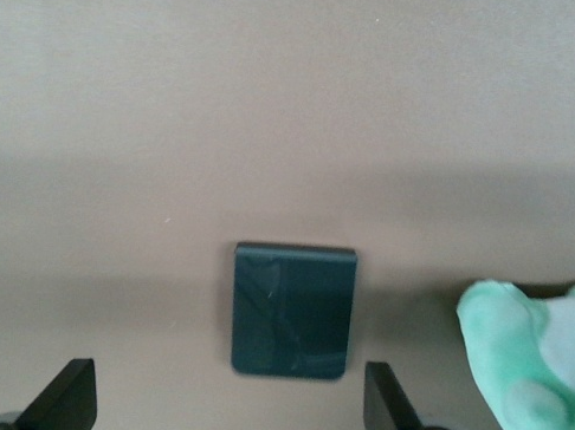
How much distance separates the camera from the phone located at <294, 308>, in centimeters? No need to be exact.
28

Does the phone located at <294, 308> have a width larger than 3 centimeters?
yes

